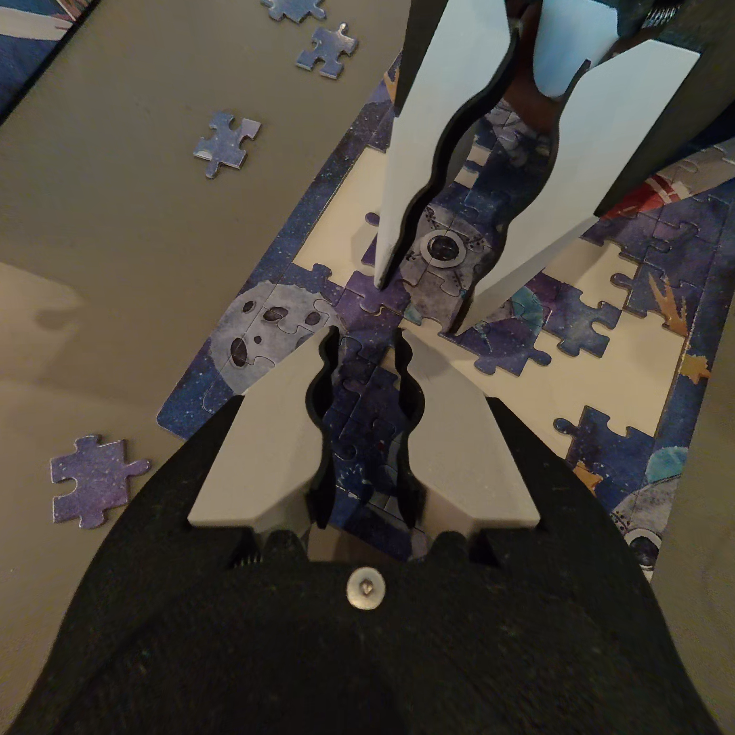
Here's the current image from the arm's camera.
Ranking the picture box at (17,21) and the point at (534,112) by depth, the farther comes out as the picture box at (17,21).
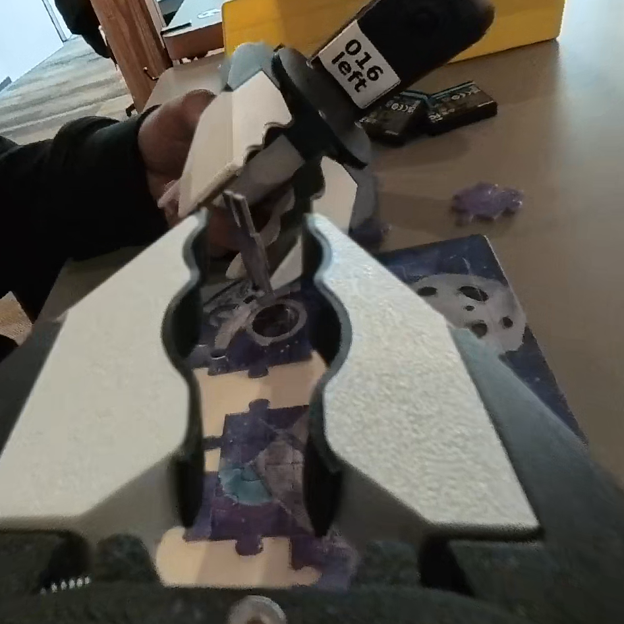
Ranking the partly built blue space puzzle at (468,310) and the point at (425,354) by depth, the farther comes out as the partly built blue space puzzle at (468,310).
